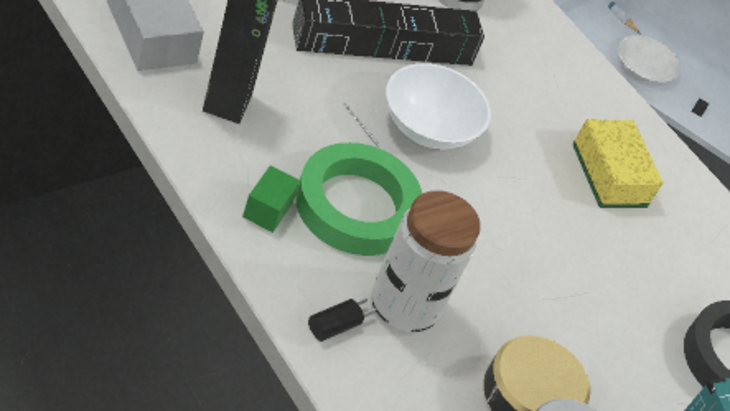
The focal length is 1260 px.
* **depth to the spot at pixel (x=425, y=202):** 1022 mm.
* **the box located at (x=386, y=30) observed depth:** 1277 mm.
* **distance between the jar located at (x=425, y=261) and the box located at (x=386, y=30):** 346 mm.
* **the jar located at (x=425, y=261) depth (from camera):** 1012 mm.
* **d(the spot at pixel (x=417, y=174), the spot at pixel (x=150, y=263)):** 873 mm.
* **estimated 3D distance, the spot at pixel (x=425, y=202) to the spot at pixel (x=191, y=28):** 322 mm.
